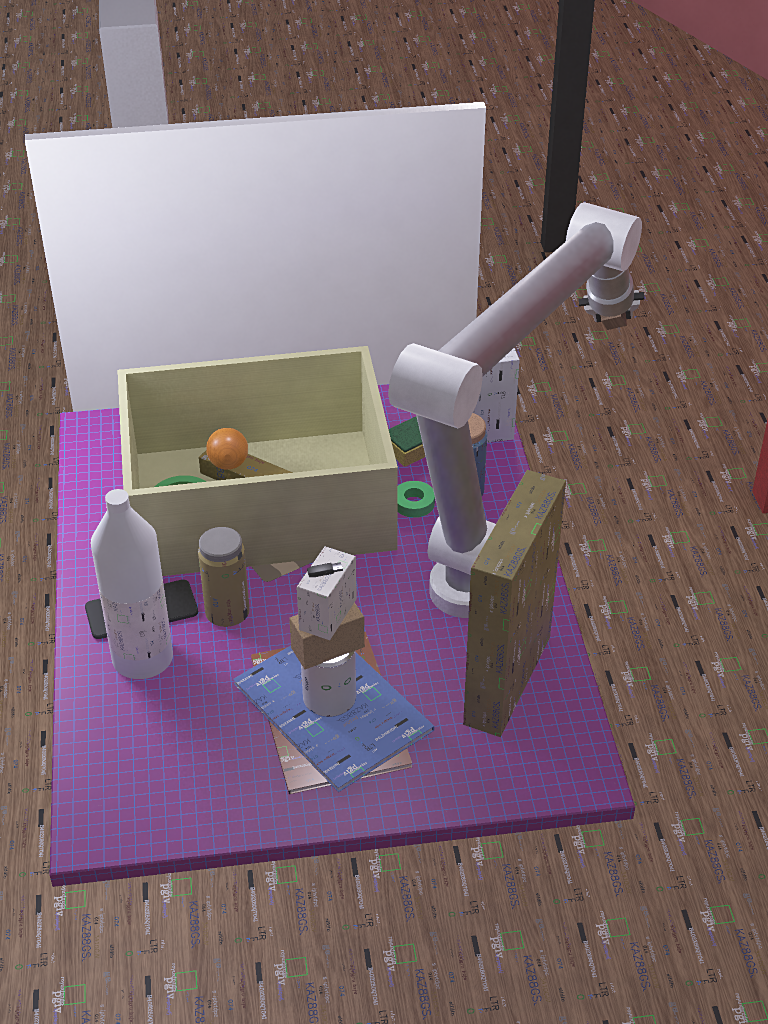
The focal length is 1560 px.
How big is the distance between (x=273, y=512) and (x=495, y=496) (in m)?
0.389

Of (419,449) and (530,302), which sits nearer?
(530,302)

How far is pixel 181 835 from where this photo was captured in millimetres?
2028

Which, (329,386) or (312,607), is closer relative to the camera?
(312,607)

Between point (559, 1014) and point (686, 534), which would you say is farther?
point (686, 534)

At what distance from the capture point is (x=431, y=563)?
2393 mm

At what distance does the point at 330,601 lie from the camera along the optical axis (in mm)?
1976

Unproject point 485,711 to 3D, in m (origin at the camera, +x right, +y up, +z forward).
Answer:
(0.138, -0.271, 2.121)

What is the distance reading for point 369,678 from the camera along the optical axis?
2.197 m

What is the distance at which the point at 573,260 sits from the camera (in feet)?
7.277

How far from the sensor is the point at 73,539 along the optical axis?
2.434 meters

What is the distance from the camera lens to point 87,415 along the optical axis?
2.656 m

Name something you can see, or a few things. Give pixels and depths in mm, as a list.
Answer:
- jar (223, 576): 2218 mm
- box (512, 601): 1970 mm

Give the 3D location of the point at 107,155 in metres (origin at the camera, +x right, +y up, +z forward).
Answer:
(-0.469, 0.605, 2.654)

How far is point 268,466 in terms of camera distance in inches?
98.38

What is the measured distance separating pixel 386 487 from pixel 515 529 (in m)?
0.365

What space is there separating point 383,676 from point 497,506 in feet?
1.311

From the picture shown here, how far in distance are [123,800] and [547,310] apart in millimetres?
871
